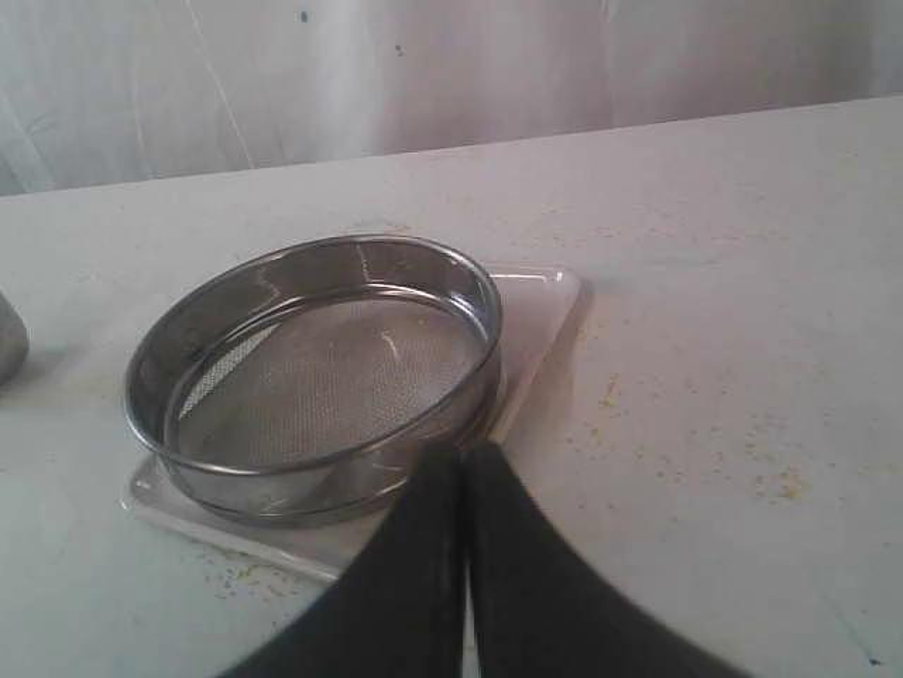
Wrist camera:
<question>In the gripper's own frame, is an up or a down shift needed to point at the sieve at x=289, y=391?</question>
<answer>down</answer>
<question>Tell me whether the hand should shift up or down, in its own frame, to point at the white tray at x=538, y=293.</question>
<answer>down</answer>
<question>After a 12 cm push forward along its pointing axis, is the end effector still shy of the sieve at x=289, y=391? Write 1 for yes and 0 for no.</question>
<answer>1</answer>
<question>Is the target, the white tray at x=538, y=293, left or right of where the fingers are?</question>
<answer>right</answer>
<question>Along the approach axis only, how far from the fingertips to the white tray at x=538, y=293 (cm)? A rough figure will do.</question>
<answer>34</answer>
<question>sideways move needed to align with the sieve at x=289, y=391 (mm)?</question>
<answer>left 96</answer>
